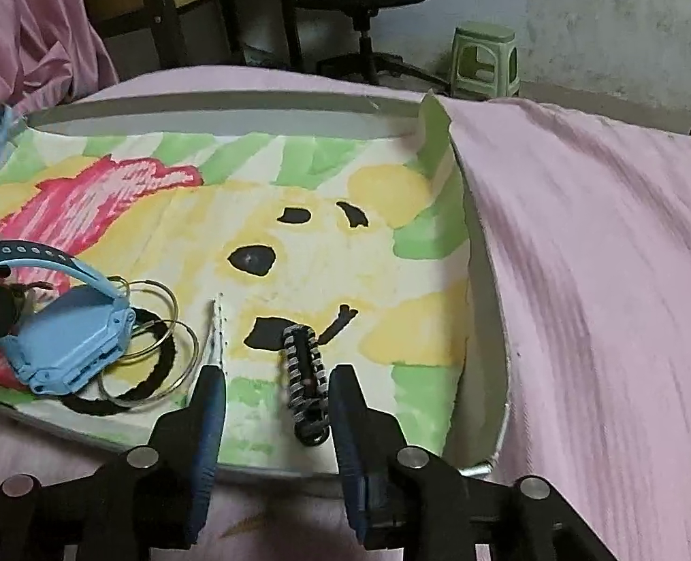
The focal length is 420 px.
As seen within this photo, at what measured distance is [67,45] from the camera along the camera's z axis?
0.642 m

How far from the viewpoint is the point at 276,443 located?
13.5 cm

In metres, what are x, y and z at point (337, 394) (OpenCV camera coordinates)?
(-0.002, 0.029, 0.105)

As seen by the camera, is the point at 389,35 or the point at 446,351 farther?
the point at 389,35

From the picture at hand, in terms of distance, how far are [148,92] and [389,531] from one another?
0.461 m

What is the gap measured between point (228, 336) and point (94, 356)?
0.055 m

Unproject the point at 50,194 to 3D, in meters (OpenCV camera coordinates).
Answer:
(-0.202, -0.061, 0.232)

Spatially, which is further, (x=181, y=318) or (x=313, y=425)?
(x=181, y=318)

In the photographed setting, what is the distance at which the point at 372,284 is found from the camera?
0.632 feet

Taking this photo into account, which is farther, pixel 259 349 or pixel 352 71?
pixel 352 71

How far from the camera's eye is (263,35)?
5.749 feet

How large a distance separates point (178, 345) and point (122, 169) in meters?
0.163

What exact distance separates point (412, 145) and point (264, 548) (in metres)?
0.247

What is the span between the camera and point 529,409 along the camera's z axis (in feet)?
0.476

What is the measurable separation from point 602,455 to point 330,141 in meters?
0.249

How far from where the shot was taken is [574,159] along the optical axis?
28.6 cm

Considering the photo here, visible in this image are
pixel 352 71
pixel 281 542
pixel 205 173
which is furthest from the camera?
pixel 352 71

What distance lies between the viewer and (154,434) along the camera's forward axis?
0.268 ft

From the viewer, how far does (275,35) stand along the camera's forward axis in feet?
5.725

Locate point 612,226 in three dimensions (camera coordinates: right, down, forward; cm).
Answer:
(17.3, -3.3, 22.7)

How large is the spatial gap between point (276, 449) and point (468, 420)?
0.220ft

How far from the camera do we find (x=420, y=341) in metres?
0.169

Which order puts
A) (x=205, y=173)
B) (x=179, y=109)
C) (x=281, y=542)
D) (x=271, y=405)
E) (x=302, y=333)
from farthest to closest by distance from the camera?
(x=179, y=109), (x=205, y=173), (x=302, y=333), (x=271, y=405), (x=281, y=542)
